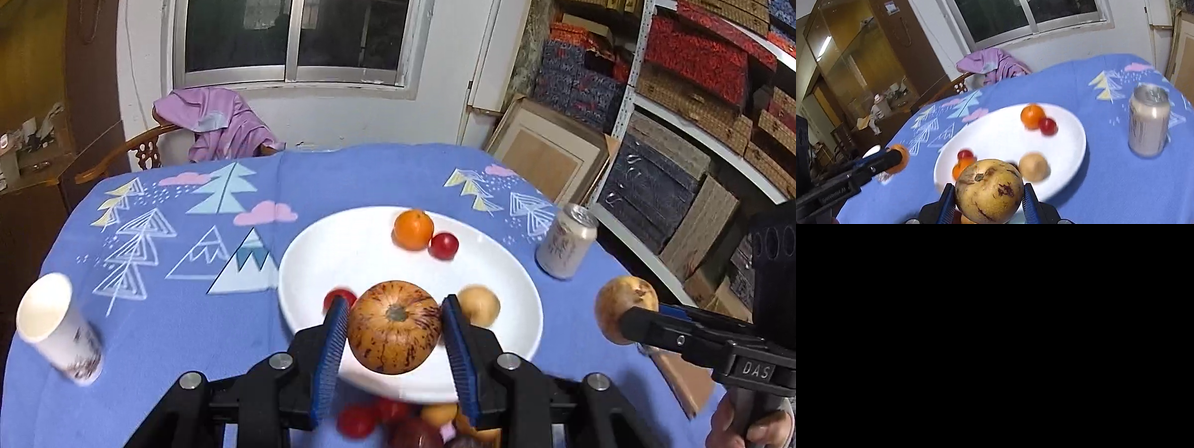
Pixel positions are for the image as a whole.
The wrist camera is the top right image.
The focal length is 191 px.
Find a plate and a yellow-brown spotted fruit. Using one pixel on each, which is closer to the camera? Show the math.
Plate: pixel (1063, 146), depth ~ 29.6 cm
Yellow-brown spotted fruit: pixel (989, 191), depth ~ 10.1 cm
Compare the depths: 10.1 < 29.6
Closer to the camera: yellow-brown spotted fruit
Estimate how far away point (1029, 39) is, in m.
1.231
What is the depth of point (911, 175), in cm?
42.7
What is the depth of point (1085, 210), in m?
0.205
